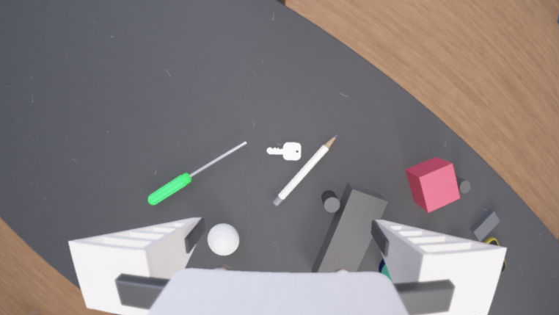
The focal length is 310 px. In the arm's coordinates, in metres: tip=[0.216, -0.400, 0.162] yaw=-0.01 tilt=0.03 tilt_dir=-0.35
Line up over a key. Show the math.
Key: at (287, 150)
Spot straight below the gripper: (288, 155)
Offset right in the picture ≈ 0.000 m
Offset up in the picture ≈ 0.005 m
Picture right, in the arm's axes = (cos(yaw), sin(yaw)) = (cos(-0.01), sin(-0.01)) = (1.000, -0.010)
Picture up, in the arm's axes = (-sin(yaw), cos(yaw)) = (0.010, 1.000)
Move = offset right × picture right + offset up × picture up = 0.000 × (1.000, -0.010) + 0.005 × (0.010, 1.000) = (0.000, 0.005) m
New position = tip + move = (0.216, -0.400) + (0.000, 0.005) = (0.216, -0.395) m
Length of the move = √(0.000² + 0.005²) = 0.005 m
Lined up before the move (within 0.02 m)? 0.005 < 0.02, so yes
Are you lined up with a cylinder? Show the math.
Cylinder: at (463, 184)
Spot straight below the gripper: (288, 155)
Offset right in the picture ≈ 0.225 m
Offset up in the picture ≈ -0.030 m
Picture right, in the arm's axes = (cos(yaw), sin(yaw)) = (cos(-0.01), sin(-0.01)) = (1.000, -0.010)
Picture up, in the arm's axes = (-sin(yaw), cos(yaw)) = (0.010, 1.000)
Move = offset right × picture right + offset up × picture up = 0.225 × (1.000, -0.010) + (-0.030) × (0.010, 1.000) = (0.225, -0.032) m
New position = tip + move = (0.216, -0.400) + (0.225, -0.032) = (0.441, -0.432) m
Length of the move = √(0.225² + (-0.032)²) = 0.227 m
Lined up (within 0.02 m)? 0.227 ≥ 0.02, so no
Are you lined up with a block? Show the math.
Block: at (350, 230)
Spot straight below the gripper: (288, 155)
Offset right in the picture ≈ 0.075 m
Offset up in the picture ≈ -0.085 m
Picture right, in the arm's axes = (cos(yaw), sin(yaw)) = (cos(-0.01), sin(-0.01)) = (1.000, -0.010)
Picture up, in the arm's axes = (-sin(yaw), cos(yaw)) = (0.010, 1.000)
Move = offset right × picture right + offset up × picture up = 0.075 × (1.000, -0.010) + (-0.085) × (0.010, 1.000) = (0.074, -0.086) m
New position = tip + move = (0.216, -0.400) + (0.074, -0.086) = (0.290, -0.486) m
Length of the move = √(0.074² + (-0.086)²) = 0.113 m
Lined up (within 0.02 m)? 0.113 ≥ 0.02, so no
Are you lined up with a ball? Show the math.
Ball: at (223, 239)
Spot straight below the gripper: (288, 155)
Offset right in the picture ≈ -0.076 m
Offset up in the picture ≈ -0.095 m
Picture right, in the arm's axes = (cos(yaw), sin(yaw)) = (cos(-0.01), sin(-0.01)) = (1.000, -0.010)
Picture up, in the arm's axes = (-sin(yaw), cos(yaw)) = (0.010, 1.000)
Move = offset right × picture right + offset up × picture up = -0.076 × (1.000, -0.010) + (-0.095) × (0.010, 1.000) = (-0.077, -0.094) m
New position = tip + move = (0.216, -0.400) + (-0.077, -0.094) = (0.139, -0.494) m
Length of the move = √((-0.077)² + (-0.094)²) = 0.122 m
Lined up (within 0.02 m)? 0.122 ≥ 0.02, so no
